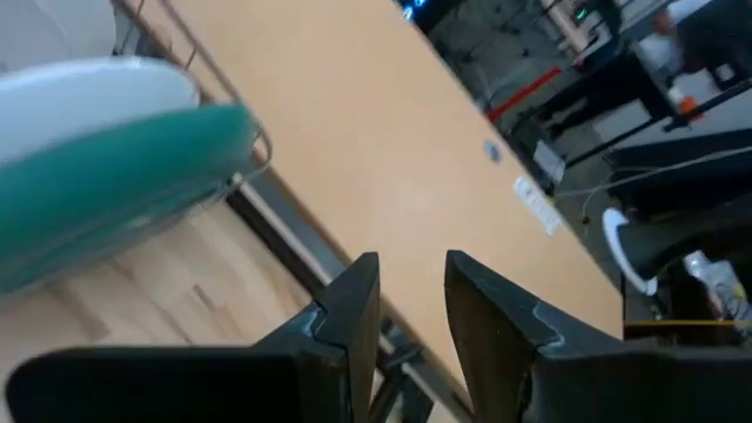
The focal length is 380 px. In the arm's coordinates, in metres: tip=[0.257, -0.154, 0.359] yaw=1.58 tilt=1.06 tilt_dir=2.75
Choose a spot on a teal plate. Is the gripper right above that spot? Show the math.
Teal plate: pixel (106, 176)
Spot straight below the gripper: (165, 396)
Gap right in the picture ≈ -0.091 m
Gap up in the picture ≈ 0.068 m
Picture right, in the arm's axes = (cos(yaw), sin(yaw)) = (cos(1.58), sin(1.58)) = (-0.009, 1.000)
Picture up, in the arm's axes = (-sin(yaw), cos(yaw)) = (-1.000, -0.009)
Move = gap right × picture right + gap up × picture up = -0.091 × (-0.009, 1.000) + 0.068 × (-1.000, -0.009) = (-0.067, -0.092) m
Target = tip + move = (0.257, -0.154) + (-0.067, -0.092) = (0.190, -0.246) m
Distance to move = √((-0.067)² + (-0.092)²) = 0.114 m
Lined up (within 0.02 m)? 0.114 ≥ 0.02, so no
